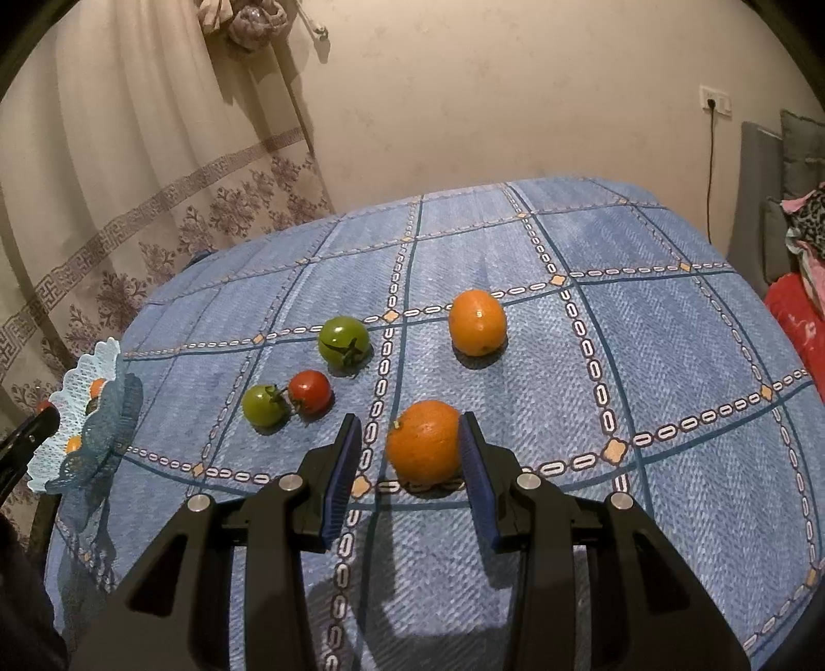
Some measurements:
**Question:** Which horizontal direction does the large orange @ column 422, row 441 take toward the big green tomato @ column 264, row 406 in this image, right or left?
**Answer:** Left.

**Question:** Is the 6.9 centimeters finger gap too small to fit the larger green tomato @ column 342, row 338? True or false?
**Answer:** False.

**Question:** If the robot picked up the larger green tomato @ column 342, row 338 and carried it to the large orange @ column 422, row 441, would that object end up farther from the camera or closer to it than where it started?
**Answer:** Closer.

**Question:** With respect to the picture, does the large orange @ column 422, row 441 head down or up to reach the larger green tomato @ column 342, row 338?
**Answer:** Up.

